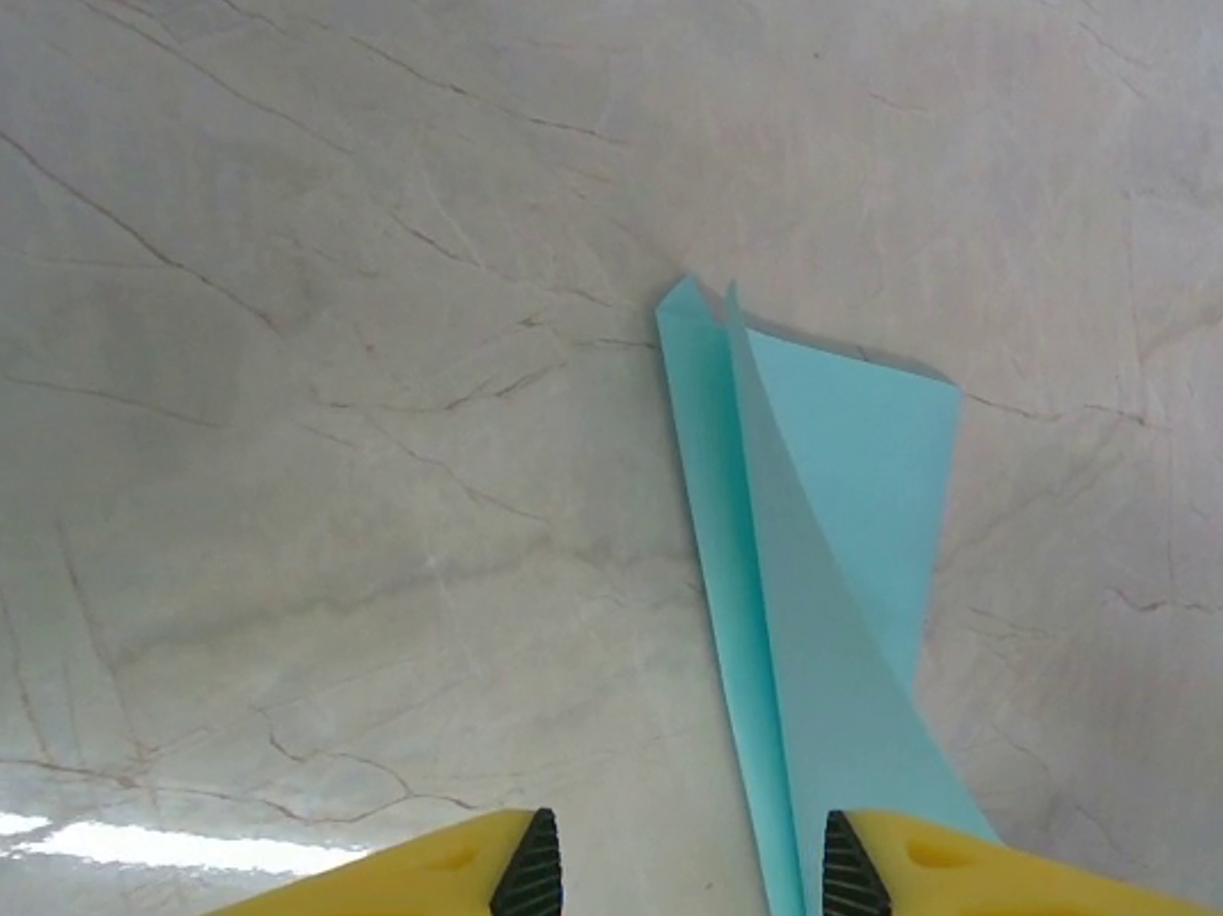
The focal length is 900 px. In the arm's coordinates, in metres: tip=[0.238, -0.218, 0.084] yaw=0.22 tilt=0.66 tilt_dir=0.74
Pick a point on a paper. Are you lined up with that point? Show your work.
Paper: at (816, 454)
Where the gripper would land, going straight down: (459, 681)
Offset right in the picture ≈ 0.073 m
Offset up in the picture ≈ 0.035 m
Picture right, in the arm's axes = (cos(yaw), sin(yaw)) = (cos(0.22), sin(0.22)) = (0.976, 0.218)
Picture up, in the arm's axes = (-sin(yaw), cos(yaw)) = (-0.218, 0.976)
Move = offset right × picture right + offset up × picture up = 0.073 × (0.976, 0.218) + 0.035 × (-0.218, 0.976) = (0.064, 0.050) m
New position = tip + move = (0.238, -0.218) + (0.064, 0.050) = (0.302, -0.168) m
Length of the move = √(0.064² + 0.050²) = 0.081 m
Lined up (within 0.02 m)? 0.081 ≥ 0.02, so no
